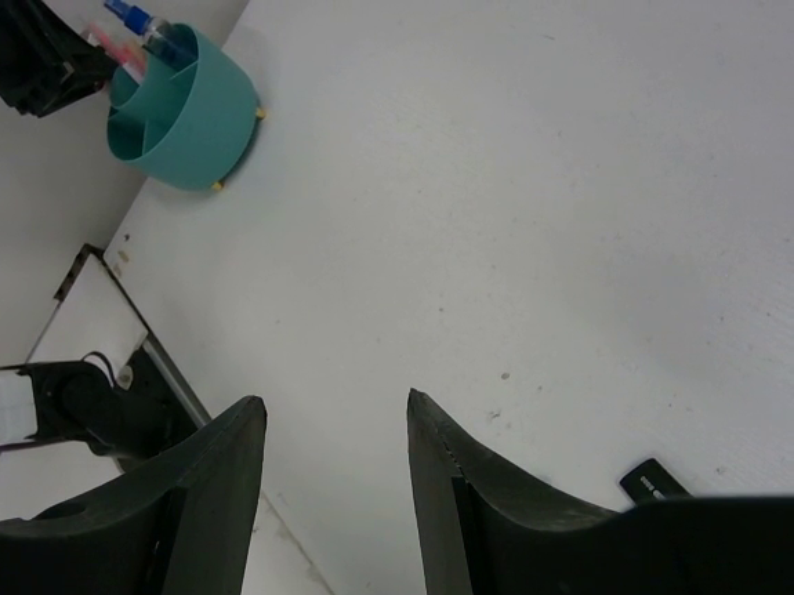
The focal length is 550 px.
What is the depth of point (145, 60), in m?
0.510
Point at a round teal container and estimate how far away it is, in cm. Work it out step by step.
Pixel: (181, 124)
Edges: (133, 164), (228, 58)
Apparent size = √((228 - 133)² + (164 - 58)²) = 142 px
True size ≈ 13.8 cm
Distance = focal length · true size / apparent size = 550 · 13.8 / 142 = 53.5 cm
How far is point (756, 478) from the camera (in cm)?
27.8
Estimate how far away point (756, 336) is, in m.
0.290
